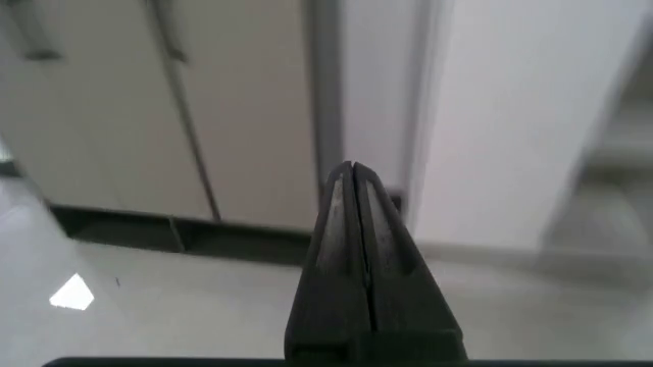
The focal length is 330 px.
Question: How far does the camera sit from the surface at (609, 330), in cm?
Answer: 73.4cm

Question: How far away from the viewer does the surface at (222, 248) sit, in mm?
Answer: 949mm

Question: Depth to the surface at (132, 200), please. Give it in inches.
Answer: 33.6in

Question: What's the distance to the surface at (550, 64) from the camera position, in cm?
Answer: 50.1cm

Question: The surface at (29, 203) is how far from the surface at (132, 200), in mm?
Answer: 646mm

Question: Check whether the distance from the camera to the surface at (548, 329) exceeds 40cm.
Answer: yes

